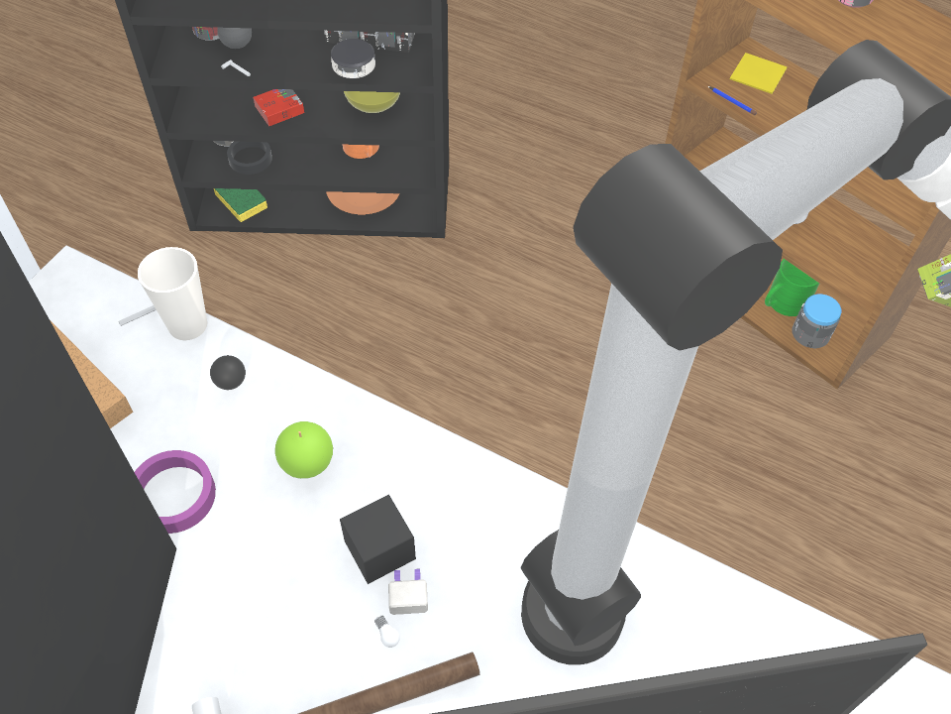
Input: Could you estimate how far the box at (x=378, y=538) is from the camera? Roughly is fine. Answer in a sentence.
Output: In camera coordinates, the box at (x=378, y=538) has a depth of 1078 mm.
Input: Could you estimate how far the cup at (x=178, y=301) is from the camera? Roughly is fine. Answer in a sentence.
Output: In camera coordinates, the cup at (x=178, y=301) has a depth of 1220 mm.
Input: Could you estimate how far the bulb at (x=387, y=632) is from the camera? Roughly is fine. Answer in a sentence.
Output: In camera coordinates, the bulb at (x=387, y=632) has a depth of 1061 mm.
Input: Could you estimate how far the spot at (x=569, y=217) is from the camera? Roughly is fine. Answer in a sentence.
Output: In camera coordinates, the spot at (x=569, y=217) has a depth of 2357 mm.
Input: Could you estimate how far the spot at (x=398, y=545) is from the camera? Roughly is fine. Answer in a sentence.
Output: In camera coordinates, the spot at (x=398, y=545) has a depth of 1077 mm.
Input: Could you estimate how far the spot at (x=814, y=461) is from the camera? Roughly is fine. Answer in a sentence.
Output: In camera coordinates, the spot at (x=814, y=461) has a depth of 1996 mm.
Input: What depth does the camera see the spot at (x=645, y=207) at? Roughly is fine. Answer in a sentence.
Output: By my estimate, the spot at (x=645, y=207) is 571 mm from the camera.
